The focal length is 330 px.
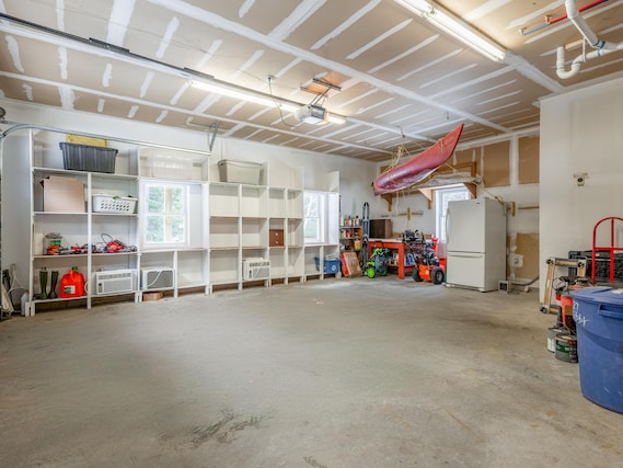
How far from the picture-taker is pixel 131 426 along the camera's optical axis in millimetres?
1943

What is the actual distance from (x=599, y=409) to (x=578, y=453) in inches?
24.4

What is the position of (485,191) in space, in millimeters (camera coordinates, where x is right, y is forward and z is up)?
(3673, 6953, 902)

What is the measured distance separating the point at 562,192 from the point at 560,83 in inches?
58.9

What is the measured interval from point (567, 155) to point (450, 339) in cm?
342

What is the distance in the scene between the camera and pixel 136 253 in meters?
5.47

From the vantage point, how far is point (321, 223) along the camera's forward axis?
8.13 m

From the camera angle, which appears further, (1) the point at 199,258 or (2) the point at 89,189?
(1) the point at 199,258

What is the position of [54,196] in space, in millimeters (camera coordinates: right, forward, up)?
(-3698, 4793, 536)

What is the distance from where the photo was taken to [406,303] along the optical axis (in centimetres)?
514

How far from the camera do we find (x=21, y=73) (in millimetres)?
4041

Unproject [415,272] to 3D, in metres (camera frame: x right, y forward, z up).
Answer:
(2.32, 7.35, -0.85)

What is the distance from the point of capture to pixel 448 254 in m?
6.66

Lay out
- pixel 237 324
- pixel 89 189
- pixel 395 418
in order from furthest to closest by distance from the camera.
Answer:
pixel 89 189
pixel 237 324
pixel 395 418

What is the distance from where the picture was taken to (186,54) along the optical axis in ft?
12.0

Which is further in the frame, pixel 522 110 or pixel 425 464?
pixel 522 110

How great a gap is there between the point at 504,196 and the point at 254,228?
17.0 feet

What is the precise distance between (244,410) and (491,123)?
613cm

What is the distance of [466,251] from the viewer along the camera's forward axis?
20.7 feet

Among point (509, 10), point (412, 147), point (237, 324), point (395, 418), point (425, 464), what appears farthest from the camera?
point (412, 147)

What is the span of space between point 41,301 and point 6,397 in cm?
291

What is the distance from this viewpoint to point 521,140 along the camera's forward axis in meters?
6.38

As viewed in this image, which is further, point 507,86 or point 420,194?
point 420,194
